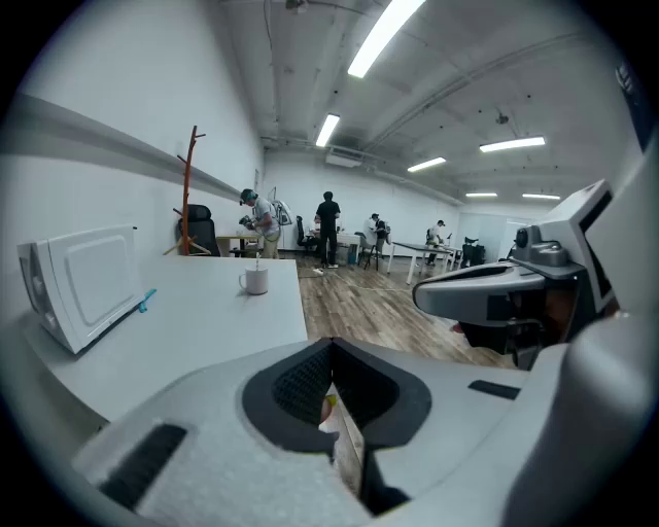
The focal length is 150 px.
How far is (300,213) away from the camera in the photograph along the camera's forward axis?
4401 mm

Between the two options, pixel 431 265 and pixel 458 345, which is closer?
pixel 458 345

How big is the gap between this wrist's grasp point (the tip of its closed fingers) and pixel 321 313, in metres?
1.765

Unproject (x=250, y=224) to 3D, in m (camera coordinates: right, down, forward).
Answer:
(-1.132, -0.539, 2.069)

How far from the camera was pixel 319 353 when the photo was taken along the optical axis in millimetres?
88

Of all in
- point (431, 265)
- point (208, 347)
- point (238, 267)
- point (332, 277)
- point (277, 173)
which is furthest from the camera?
point (431, 265)

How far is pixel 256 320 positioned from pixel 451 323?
2.327 m

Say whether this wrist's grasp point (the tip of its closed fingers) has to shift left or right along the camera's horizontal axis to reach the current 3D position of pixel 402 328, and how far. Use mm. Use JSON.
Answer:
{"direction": "right", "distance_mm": 816}

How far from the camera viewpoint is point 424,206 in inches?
203.93

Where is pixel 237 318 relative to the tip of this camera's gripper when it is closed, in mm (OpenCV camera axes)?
(-259, 101, 266)

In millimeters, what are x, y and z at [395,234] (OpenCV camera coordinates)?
(2361, -1000, 5227)

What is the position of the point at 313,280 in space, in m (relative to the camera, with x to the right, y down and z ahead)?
(-0.282, 0.325, 2.737)

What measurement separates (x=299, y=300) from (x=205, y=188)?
196.4 cm

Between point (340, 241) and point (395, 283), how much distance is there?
1.763 m

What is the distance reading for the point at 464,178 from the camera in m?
4.179

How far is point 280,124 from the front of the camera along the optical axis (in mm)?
2651

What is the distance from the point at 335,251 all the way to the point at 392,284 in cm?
146.5

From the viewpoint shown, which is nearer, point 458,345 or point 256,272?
point 256,272

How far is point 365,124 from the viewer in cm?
269.5

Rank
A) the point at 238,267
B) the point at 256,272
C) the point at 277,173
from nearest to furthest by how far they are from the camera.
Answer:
the point at 256,272, the point at 238,267, the point at 277,173

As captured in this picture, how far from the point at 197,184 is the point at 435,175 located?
21.647 ft

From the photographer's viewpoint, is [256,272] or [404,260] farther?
[404,260]

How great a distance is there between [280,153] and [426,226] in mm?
5688

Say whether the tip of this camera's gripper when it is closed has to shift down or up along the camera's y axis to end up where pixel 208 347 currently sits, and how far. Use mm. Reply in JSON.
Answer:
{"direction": "down", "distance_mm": 130}

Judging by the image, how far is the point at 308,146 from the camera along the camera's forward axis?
352.0cm

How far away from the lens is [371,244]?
4775mm

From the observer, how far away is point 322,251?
11.769ft
